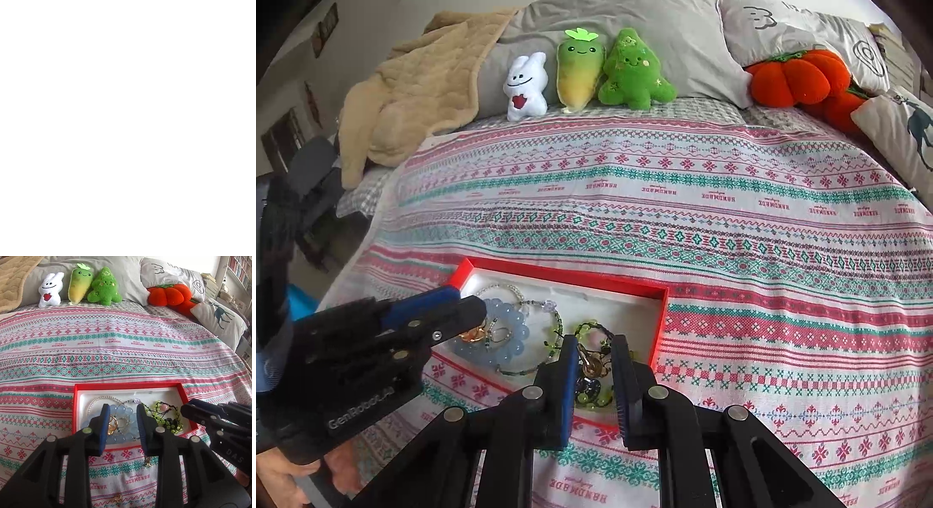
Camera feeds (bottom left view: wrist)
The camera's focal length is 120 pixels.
Q1. Hey, which is nearer the camera, the red box at (185, 397) or the surface at (131, 422)?
A1. surface at (131, 422)

Q2. Report the depth value at the surface at (49, 401). Measure in centimeters. Roughly is fine. Digits only.
A2. 18

Q3. The surface at (128, 298): more than 100 centimeters from the lens or not? Answer yes or no.
A3. no

